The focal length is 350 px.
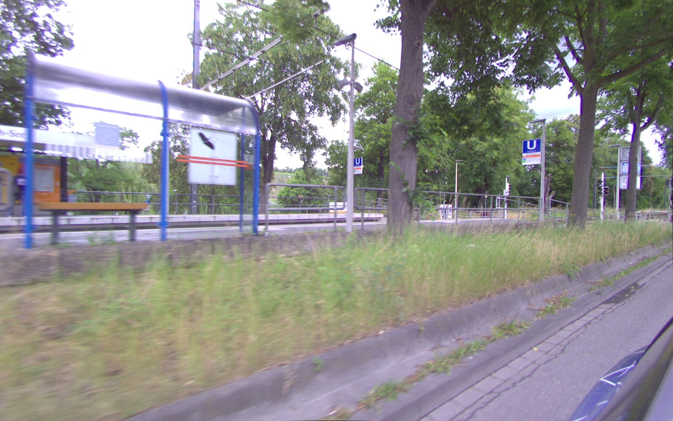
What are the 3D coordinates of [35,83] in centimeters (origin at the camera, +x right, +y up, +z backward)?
(-363, 145, -426)

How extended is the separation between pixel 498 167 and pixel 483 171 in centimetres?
146

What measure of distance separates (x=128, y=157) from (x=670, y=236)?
726 inches

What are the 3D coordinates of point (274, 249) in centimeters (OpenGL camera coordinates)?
(-95, -69, -578)

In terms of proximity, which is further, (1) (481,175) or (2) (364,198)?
(1) (481,175)

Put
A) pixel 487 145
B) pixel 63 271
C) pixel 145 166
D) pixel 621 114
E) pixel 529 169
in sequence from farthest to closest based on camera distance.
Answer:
pixel 529 169 → pixel 487 145 → pixel 621 114 → pixel 145 166 → pixel 63 271

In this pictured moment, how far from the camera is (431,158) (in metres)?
28.7

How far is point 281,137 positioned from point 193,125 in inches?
601

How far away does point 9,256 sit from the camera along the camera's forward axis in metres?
3.76

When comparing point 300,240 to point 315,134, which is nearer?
point 300,240

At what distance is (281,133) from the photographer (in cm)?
2063

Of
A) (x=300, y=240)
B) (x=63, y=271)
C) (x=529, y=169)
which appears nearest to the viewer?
(x=63, y=271)

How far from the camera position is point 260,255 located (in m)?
5.43

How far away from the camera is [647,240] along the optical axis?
1099cm

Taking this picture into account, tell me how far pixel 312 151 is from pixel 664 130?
53099mm

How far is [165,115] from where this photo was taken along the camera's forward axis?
16.7 feet

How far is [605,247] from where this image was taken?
7.81 metres

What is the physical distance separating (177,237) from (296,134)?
16.2m

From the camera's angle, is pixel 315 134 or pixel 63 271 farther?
pixel 315 134

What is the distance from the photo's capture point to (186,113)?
5315 mm

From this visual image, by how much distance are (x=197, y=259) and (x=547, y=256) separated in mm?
5609

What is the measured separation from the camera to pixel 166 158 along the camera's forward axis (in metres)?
5.17

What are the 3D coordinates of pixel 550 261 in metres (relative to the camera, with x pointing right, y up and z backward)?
(3.64, -0.88, -5.81)
